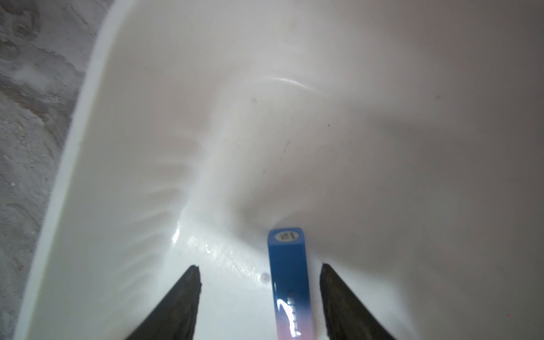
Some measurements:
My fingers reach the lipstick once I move 14 millimeters right, 0 millimeters down and 3 millimeters back.
